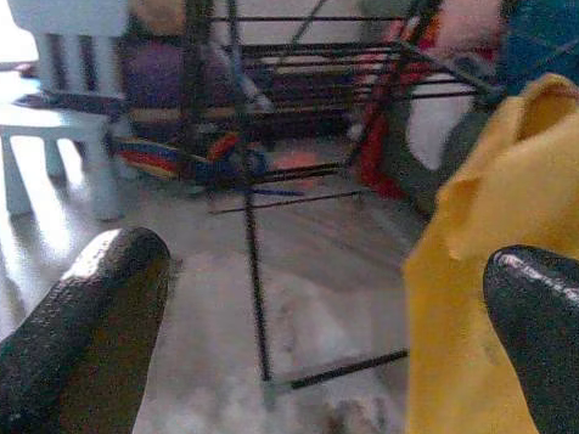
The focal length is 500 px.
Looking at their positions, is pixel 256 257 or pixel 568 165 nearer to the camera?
pixel 568 165

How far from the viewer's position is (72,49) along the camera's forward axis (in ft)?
4.319

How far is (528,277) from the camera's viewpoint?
0.084m

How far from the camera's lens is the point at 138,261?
0.284ft

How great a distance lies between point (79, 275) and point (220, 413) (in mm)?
874

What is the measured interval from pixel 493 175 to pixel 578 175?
55 millimetres

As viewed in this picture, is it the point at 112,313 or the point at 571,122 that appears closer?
the point at 112,313

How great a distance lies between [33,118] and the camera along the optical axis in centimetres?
121.8

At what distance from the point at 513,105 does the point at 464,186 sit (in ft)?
0.254

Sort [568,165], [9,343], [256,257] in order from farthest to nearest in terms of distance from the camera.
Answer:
[256,257]
[568,165]
[9,343]

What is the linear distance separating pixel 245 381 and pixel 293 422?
12.4cm

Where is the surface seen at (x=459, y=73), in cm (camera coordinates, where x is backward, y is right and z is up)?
(-102.9, 35.4, 29.9)

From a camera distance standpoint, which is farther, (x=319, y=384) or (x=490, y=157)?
(x=319, y=384)

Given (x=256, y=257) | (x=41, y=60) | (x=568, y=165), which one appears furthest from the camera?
(x=41, y=60)

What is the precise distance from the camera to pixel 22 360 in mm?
61

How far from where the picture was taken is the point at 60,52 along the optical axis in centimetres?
131.8

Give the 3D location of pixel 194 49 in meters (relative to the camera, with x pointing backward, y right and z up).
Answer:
(-1.032, -0.197, 0.347)

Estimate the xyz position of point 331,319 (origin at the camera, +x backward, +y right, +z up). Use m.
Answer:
(-1.102, 0.094, -0.230)

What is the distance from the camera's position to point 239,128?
2.616ft

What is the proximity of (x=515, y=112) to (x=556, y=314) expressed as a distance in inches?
14.03

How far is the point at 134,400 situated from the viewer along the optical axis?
85mm

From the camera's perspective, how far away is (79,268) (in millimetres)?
80

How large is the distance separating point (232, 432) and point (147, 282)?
84.8cm
